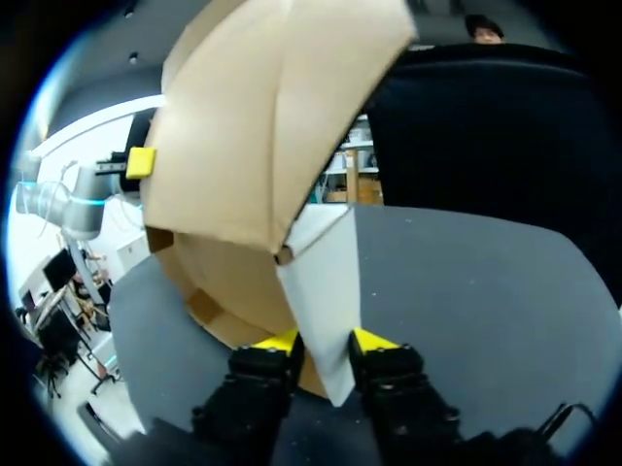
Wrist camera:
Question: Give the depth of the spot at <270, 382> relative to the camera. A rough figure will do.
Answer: 6 centimeters.

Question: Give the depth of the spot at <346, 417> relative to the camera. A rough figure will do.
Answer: 11 centimeters.

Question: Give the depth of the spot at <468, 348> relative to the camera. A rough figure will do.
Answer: 14 centimeters.

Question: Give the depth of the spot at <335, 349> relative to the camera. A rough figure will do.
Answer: 10 centimeters.

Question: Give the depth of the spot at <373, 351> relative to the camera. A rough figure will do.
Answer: 8 centimeters.

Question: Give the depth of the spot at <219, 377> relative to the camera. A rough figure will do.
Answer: 15 centimeters.

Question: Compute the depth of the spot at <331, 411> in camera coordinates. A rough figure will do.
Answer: 12 centimeters.

